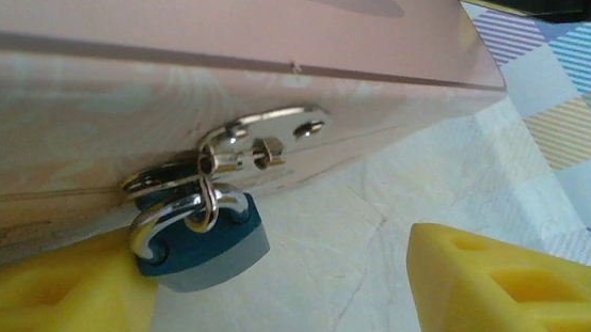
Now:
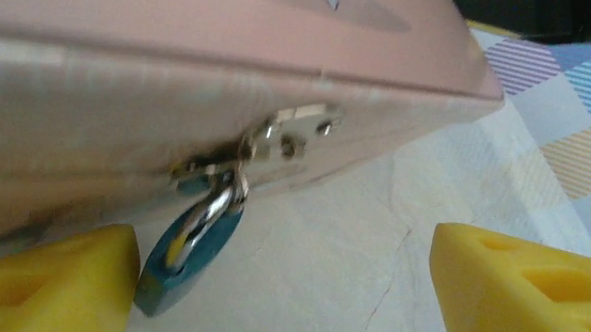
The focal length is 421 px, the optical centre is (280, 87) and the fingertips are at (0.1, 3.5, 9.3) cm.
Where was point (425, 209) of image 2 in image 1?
[401, 194]
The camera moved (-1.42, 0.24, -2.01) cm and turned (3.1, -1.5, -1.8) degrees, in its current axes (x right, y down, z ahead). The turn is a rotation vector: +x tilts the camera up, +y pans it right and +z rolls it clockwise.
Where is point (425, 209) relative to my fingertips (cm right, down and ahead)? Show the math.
In image 1: (401, 194)
Lens distortion: small
With the camera's turn undone = (401, 194) rotated by (-3.1, 1.5, 1.8) degrees = (411, 224)
Parallax in y = 224 - 209 = 15 px
Pixels from centre = 224 - 87 = 137 px
Depth = (focal length * move down - pixels from centre * move ahead) / parallax = (421 * 0.24 - 137 * (-2.01)) / 15 = (101.04 - (-275.37)) / 15 = 376.41 / 15 = 25.1 cm
Right of the camera = (x - centre x) * depth / focal length = (425 - 280) * 25.1 / 421 = 8.6 cm
Down from the camera = (y - centre y) * depth / focal length = (209 - 87) * 25.1 / 421 = 7.3 cm
Offset = (right, down, depth) - fingertips = (8.6, 7.3, 25.1) - (0.1, 3.5, 9.3) = (8.5, 3.8, 15.8) cm
Between the fingers? no
